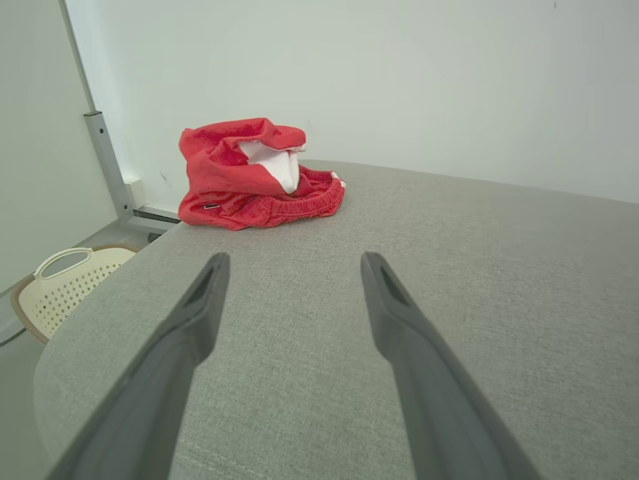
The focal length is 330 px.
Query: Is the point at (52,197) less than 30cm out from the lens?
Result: nope
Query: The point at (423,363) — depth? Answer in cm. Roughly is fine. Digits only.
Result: 7
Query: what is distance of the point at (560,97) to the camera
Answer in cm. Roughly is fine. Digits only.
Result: 58
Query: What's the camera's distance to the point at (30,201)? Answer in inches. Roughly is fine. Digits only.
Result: 27
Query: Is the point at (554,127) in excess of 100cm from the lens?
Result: nope
